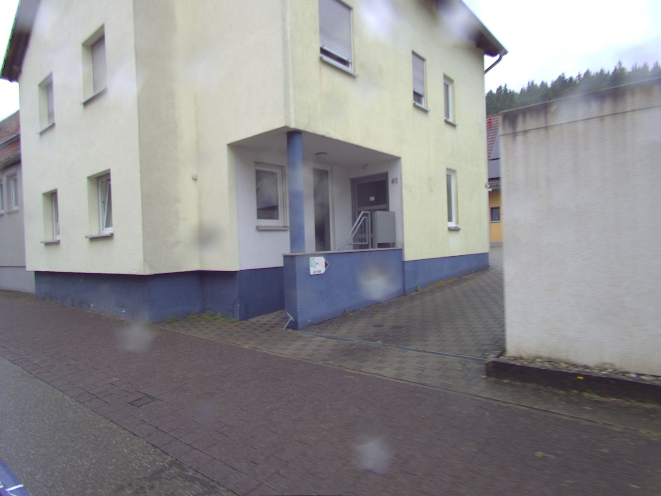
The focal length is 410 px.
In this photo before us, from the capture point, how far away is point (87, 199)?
28.0ft

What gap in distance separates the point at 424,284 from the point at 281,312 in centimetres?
363

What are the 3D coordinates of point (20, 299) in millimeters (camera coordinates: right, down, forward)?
(-9794, 1582, 12517)

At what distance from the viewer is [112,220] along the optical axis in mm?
8914

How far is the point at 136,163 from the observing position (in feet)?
23.3

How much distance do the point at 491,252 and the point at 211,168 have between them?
32.0 feet

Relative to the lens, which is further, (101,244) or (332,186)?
(332,186)

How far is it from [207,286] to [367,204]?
15.4ft

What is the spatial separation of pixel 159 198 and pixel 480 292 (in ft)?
22.7

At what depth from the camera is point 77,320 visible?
8.34 metres

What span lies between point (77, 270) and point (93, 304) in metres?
0.91

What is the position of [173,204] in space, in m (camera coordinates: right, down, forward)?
(-2.93, -0.79, 7.55)

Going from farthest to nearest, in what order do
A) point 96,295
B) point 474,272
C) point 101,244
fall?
point 474,272
point 96,295
point 101,244

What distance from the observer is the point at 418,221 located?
32.0 ft

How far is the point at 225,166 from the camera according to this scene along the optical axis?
733 centimetres

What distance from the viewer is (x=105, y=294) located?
8428 millimetres

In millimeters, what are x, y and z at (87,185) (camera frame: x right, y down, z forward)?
(-5199, -1294, 8551)

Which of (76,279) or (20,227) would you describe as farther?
(20,227)

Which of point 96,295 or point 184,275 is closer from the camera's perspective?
point 184,275

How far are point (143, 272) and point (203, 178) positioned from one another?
2040 millimetres

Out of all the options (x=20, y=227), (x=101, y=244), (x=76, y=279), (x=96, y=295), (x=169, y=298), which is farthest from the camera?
(x=20, y=227)

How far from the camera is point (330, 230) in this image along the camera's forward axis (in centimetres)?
971

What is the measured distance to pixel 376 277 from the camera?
27.6 feet
